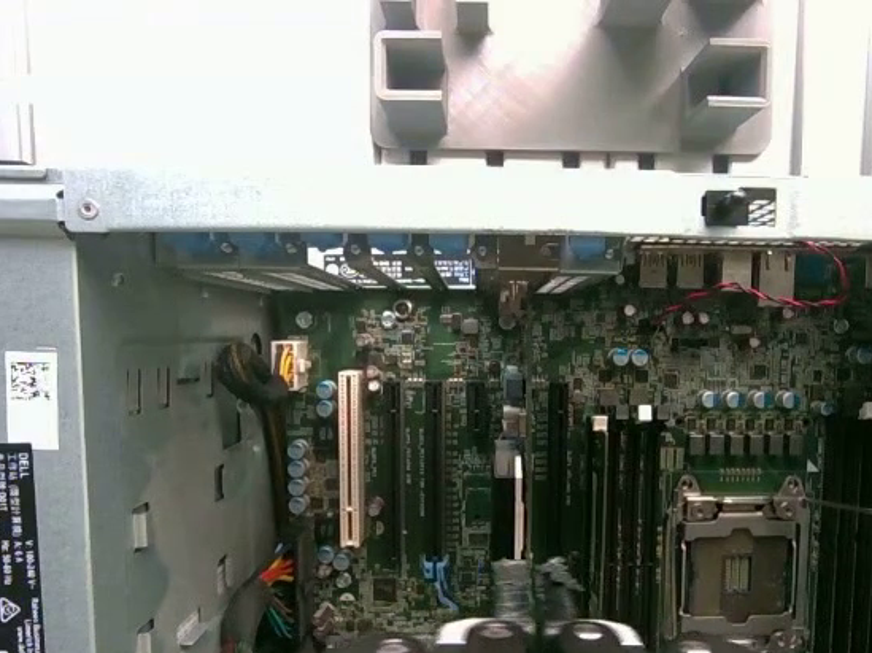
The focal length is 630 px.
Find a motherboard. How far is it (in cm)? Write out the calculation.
Position in the image: (621, 429)
Edges: (287, 440), (824, 460)
Apparent span = sqrt((824 - 287)^2 + (460 - 440)^2) = 537 px
Actual span ≈ 27.5 cm
Depth = focal length * actual span / apparent span = 630 * 27.5 / 537 = 32.3 cm
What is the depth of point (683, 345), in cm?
30.9
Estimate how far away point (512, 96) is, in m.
0.316
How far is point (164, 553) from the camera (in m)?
0.209
